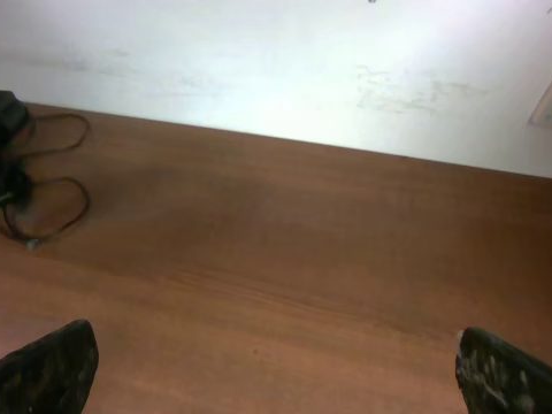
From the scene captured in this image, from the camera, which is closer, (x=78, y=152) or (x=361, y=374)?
(x=361, y=374)

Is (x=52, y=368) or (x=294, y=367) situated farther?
(x=294, y=367)

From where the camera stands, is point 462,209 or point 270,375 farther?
point 462,209

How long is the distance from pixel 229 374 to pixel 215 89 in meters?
0.591

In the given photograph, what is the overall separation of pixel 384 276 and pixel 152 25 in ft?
2.198

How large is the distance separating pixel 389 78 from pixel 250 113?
317mm

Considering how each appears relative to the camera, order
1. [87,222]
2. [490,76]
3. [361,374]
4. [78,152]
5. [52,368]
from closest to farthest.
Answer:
[52,368] → [361,374] → [490,76] → [87,222] → [78,152]

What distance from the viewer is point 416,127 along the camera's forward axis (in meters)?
0.791

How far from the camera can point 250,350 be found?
1.902 feet

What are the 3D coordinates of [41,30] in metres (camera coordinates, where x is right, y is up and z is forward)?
(-0.521, 0.393, 0.827)

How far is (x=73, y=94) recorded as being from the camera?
954mm

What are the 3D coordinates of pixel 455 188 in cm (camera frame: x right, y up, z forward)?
(38.7, 4.1, 79.4)

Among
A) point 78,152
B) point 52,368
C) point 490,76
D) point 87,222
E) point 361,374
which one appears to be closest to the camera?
point 52,368

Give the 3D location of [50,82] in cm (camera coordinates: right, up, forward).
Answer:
(-57.0, 31.5, 93.9)

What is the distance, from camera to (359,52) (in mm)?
698

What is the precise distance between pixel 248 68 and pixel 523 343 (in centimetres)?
70.3

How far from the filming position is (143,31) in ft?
2.528

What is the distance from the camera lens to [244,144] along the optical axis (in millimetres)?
887

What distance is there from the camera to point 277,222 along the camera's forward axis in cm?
74.0

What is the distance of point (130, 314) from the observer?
0.621 metres

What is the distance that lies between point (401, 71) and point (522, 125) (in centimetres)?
27.0

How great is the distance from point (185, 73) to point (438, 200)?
0.611 metres

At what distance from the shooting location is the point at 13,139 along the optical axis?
1.998 feet
